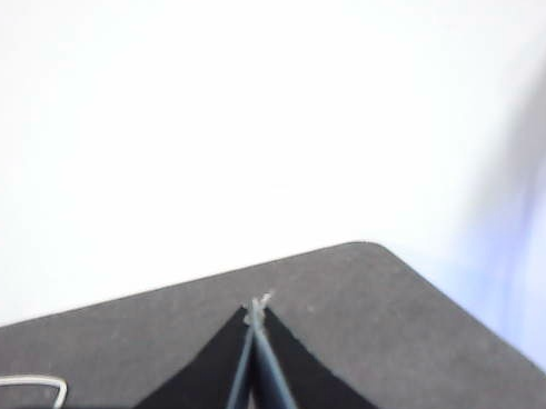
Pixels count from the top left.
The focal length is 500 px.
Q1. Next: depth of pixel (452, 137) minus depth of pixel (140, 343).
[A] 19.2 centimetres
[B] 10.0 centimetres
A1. A

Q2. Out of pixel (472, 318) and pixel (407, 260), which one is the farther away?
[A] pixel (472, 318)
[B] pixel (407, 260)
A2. B

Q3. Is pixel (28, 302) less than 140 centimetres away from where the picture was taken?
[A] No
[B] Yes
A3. B

